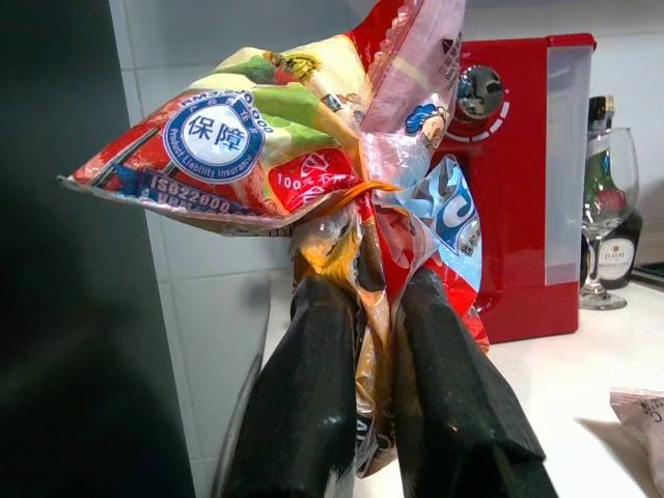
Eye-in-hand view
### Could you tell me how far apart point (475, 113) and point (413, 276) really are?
11.8 in

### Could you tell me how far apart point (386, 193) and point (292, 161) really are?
0.9 in

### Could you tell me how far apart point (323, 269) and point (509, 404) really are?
1.7 in

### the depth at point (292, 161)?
3.7 in

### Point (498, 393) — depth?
2.4 in

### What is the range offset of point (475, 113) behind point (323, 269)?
10.1 in

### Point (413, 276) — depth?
3.6 in

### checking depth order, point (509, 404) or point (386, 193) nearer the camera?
point (509, 404)

